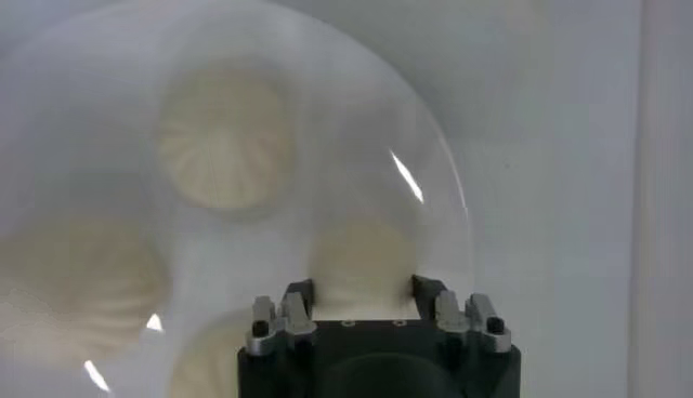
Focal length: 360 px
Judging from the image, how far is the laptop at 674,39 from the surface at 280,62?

Not visible

